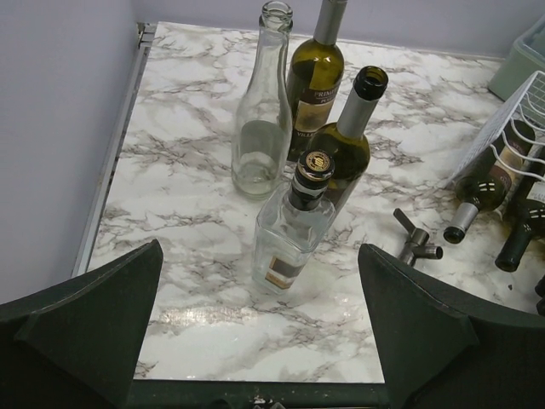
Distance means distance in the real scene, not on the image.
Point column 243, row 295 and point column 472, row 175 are 42.0 centimetres apart.
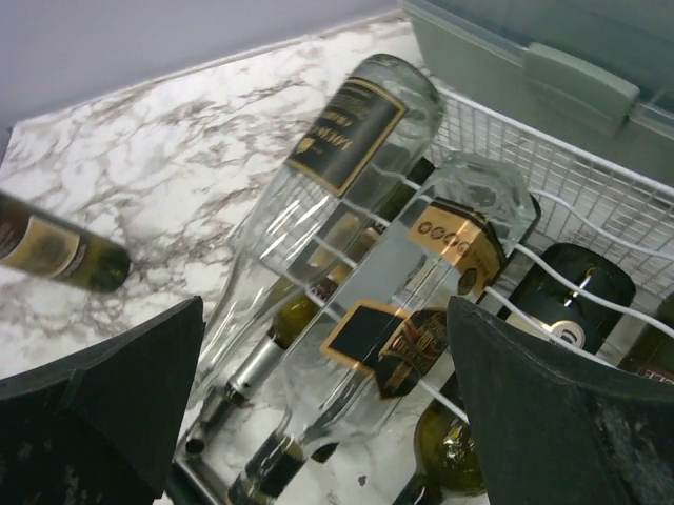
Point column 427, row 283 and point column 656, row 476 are 19.0 centimetres apart.
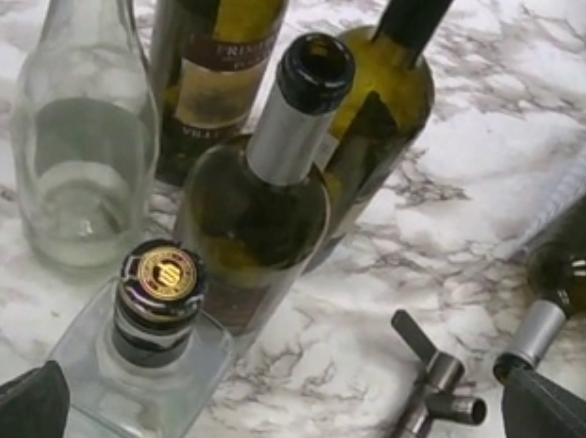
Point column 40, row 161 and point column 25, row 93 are 4.1 centimetres apart.
